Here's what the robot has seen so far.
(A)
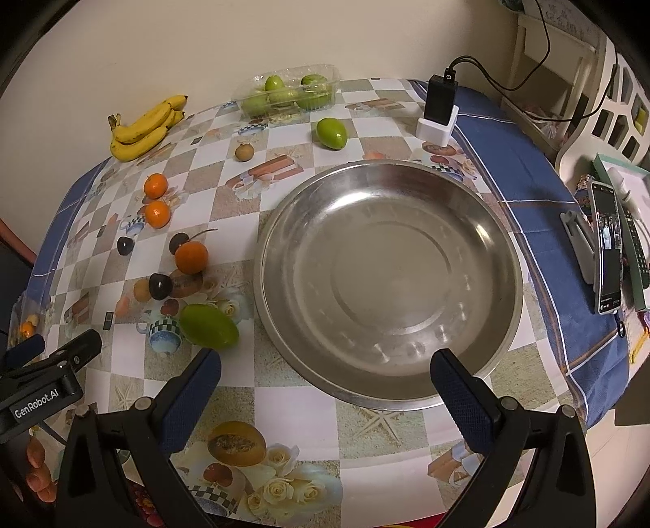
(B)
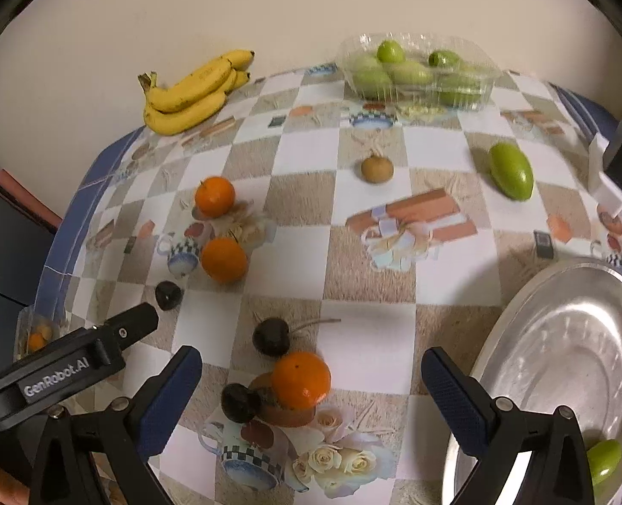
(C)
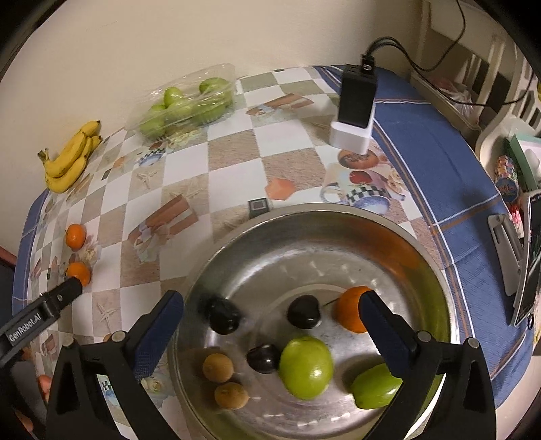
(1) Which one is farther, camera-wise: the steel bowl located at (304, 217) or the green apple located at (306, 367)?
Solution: steel bowl
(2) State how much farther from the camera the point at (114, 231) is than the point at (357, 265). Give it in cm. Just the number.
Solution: 6.0
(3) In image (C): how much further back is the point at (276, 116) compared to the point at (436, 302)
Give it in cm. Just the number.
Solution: 14.2
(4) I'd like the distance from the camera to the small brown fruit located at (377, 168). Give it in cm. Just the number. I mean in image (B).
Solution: 20.1
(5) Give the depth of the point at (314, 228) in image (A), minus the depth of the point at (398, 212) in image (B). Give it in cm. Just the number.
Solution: 4.3
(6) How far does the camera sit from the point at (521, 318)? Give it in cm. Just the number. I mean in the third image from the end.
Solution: 18.5
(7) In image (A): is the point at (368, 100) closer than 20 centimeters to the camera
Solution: no
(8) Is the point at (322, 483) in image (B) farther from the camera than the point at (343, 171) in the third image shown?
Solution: no
